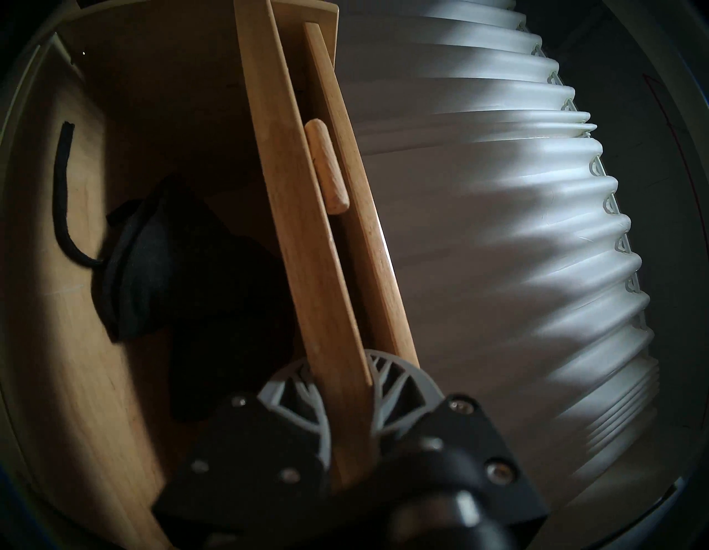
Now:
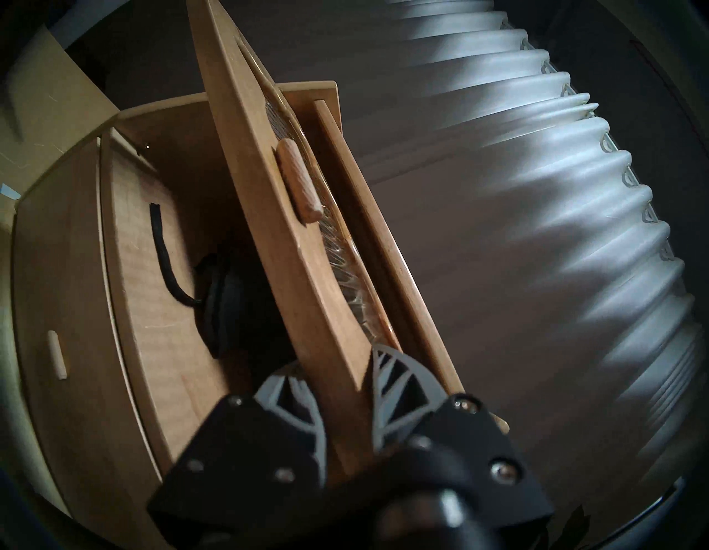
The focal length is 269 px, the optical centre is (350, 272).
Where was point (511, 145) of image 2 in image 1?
[501, 146]
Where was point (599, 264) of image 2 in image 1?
[563, 282]
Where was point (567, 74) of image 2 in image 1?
[573, 90]
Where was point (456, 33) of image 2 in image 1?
[471, 22]
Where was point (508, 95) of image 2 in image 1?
[509, 96]
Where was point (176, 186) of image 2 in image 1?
[111, 107]
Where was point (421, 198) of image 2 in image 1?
[402, 182]
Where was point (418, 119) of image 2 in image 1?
[414, 98]
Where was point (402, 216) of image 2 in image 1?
[379, 197]
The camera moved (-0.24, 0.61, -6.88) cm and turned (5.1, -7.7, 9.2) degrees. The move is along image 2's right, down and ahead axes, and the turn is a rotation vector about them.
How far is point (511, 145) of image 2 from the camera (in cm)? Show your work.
Same point in image 1: (501, 146)
Lens distortion: too large to triangulate
Estimated depth ≈ 122.5 cm
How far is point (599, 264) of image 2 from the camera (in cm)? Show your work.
Same point in image 1: (563, 282)
Lens distortion: too large to triangulate
Estimated depth ≈ 111.1 cm
